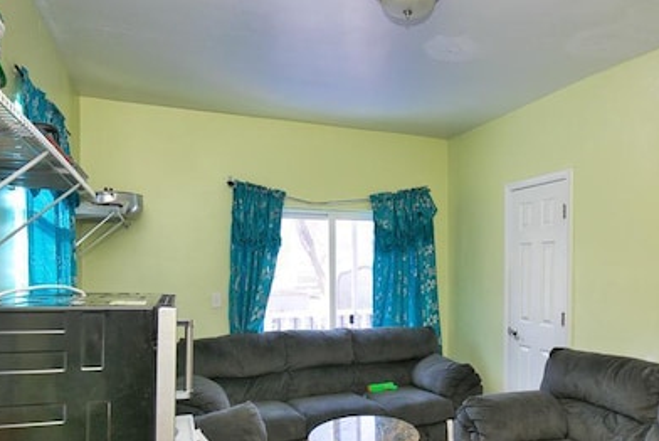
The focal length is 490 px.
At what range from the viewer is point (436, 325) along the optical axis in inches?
175

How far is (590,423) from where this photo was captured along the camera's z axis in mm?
2547

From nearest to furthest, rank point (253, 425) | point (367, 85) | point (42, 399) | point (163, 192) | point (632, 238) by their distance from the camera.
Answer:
point (42, 399) < point (253, 425) < point (632, 238) < point (367, 85) < point (163, 192)

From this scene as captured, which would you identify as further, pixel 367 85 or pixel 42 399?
pixel 367 85

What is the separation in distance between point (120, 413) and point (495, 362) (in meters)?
3.54

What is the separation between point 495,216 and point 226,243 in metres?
2.25

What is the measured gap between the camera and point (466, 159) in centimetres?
451

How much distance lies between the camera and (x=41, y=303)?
1129 millimetres

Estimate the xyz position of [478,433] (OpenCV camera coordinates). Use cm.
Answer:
(84, 120, 258)

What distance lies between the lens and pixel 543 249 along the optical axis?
3.46 metres

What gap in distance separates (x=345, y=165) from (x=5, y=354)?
12.1 ft

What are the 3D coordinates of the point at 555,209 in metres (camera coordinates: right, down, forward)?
(1.63, -0.08, 3.38)

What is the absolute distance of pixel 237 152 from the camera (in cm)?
426

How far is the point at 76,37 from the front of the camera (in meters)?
2.91

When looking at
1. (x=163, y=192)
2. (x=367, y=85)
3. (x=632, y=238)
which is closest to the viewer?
(x=632, y=238)

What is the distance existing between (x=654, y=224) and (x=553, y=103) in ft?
3.93

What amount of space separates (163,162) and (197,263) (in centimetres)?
81

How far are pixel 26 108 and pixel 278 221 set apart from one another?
2283 millimetres

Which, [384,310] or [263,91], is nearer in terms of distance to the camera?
[263,91]

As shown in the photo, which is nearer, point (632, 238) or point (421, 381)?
point (632, 238)

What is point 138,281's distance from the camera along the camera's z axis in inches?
155

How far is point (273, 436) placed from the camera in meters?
3.25

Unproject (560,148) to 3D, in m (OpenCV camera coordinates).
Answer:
(1.63, -0.50, 3.36)
